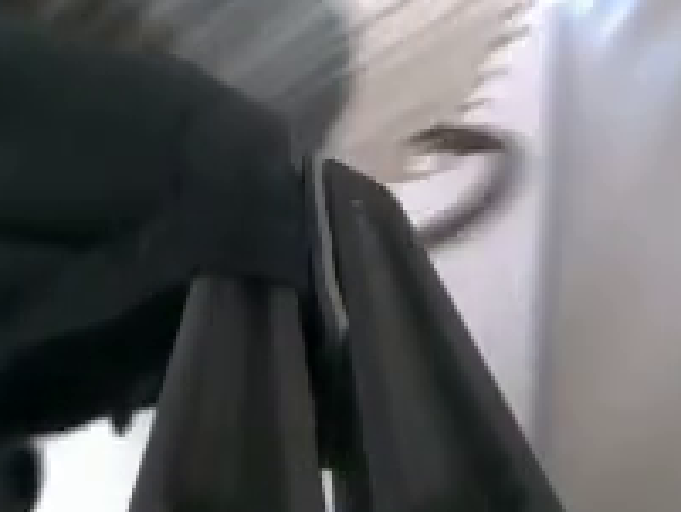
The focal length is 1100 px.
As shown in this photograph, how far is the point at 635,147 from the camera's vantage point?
4.327ft

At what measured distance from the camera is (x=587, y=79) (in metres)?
1.396

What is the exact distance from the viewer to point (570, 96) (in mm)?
1400

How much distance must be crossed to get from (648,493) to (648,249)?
0.271 metres

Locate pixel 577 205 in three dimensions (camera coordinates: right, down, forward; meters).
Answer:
(0.276, -0.063, 1.332)

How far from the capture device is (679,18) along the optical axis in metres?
1.353

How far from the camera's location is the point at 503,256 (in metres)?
1.308

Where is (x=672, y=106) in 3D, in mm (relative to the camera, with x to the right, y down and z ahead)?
(379, -174, 1308)

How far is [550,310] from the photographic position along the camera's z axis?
4.264 ft

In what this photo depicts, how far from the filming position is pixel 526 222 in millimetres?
1352

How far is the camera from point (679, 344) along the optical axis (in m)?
1.179

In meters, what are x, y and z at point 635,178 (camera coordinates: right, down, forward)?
(0.334, -0.092, 1.302)

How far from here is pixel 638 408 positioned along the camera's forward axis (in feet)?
3.871
